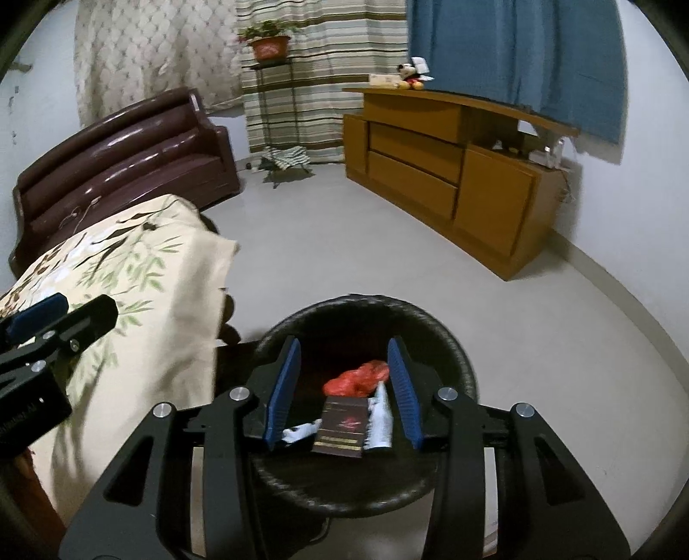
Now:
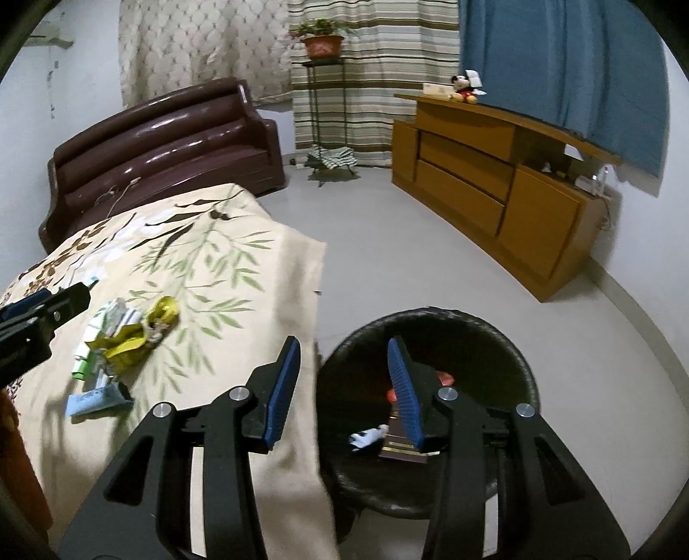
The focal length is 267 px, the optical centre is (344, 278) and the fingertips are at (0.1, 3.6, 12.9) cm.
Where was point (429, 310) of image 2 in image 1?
[350, 298]
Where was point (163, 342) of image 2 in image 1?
[90, 345]
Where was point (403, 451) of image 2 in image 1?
[336, 445]
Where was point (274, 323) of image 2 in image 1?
[168, 319]
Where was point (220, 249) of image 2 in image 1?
[140, 257]
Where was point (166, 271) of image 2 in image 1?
[99, 283]
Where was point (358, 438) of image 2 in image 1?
[289, 433]
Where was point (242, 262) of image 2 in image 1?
[152, 267]
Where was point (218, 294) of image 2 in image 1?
[130, 298]
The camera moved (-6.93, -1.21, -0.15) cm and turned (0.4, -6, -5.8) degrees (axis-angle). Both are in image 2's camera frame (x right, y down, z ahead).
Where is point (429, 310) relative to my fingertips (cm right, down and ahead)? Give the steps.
Same point in image 1: (350, 298)
Lens distortion: too large to triangulate
Depth ≈ 32.3 cm
Right of the camera ≈ 10.8 cm
Down from the camera ≈ 4.1 cm
From the fingertips = (right, down, depth) − fingertips = (10.8, 4.1, 32.3) − (0.1, 3.6, 12.9) = (10.7, 0.5, 19.4) cm
Between the fingers? no
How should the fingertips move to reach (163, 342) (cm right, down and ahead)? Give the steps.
Same point in image 1: (90, 345)
Lens distortion: too large to triangulate
Depth ≈ 16.5 cm
Right of the camera ≈ -13.8 cm
Down from the camera ≈ 4.9 cm
From the fingertips = (right, down, depth) − fingertips = (-13.8, 4.9, 16.5) − (0.1, 3.6, 12.9) = (-13.9, 1.3, 3.6) cm
Between the fingers? no
